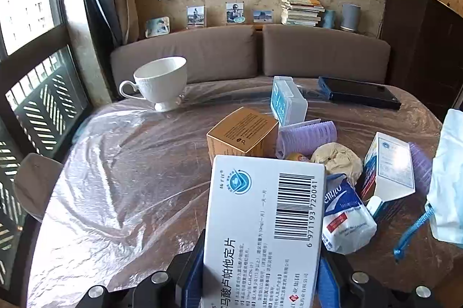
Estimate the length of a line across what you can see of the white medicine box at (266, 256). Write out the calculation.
Real size ≈ 5.2 cm
Endpoints: (203, 251), (319, 262)
Size in the image = √((319 − 203)² + (262 − 251)²) = 117 px
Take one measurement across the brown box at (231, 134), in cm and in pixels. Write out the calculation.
Real size ≈ 6.7 cm
Endpoints: (206, 137), (277, 129)
Size in the image = √((277 − 206)² + (137 − 129)²) = 71 px
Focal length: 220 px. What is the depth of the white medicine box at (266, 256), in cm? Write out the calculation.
Depth = focal length × real size ÷ size in the image = 220 × 5.2 ÷ 117 = 9.8 cm
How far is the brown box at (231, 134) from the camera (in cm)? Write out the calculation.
Depth = focal length × real size ÷ size in the image = 220 × 6.7 ÷ 71 = 20.8 cm
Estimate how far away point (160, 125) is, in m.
0.298
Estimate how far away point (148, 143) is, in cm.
27.3
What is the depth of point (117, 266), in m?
0.167
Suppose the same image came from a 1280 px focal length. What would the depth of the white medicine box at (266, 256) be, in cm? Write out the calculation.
Depth = focal length × real size ÷ size in the image = 1280 × 5.2 ÷ 117 = 56.9 cm
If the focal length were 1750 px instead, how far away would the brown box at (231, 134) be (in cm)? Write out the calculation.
Depth = focal length × real size ÷ size in the image = 1750 × 6.7 ÷ 71 = 165.1 cm
